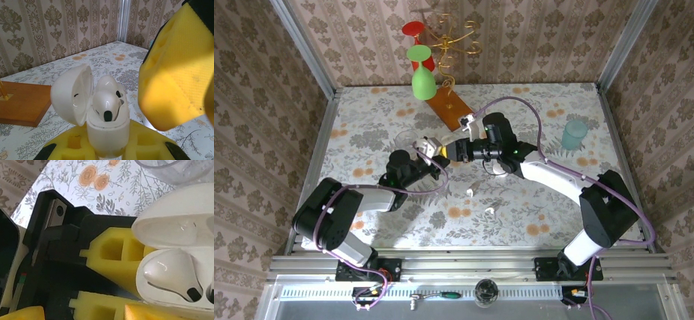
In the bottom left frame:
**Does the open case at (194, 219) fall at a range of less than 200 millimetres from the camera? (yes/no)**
Yes.

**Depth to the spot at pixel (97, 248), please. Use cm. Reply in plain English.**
From the viewpoint of this photo, the spot at pixel (97, 248) is 12.5 centimetres away.

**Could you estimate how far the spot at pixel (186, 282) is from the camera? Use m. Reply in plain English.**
The distance from the camera to the spot at pixel (186, 282) is 0.095 metres.

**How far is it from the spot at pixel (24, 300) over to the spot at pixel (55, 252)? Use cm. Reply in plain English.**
As the crow flies, the spot at pixel (24, 300) to the spot at pixel (55, 252) is 2.5 centimetres.

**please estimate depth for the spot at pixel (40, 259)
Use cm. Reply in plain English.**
The spot at pixel (40, 259) is at a depth of 13.2 centimetres.

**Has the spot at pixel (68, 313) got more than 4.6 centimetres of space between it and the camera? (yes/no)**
Yes.

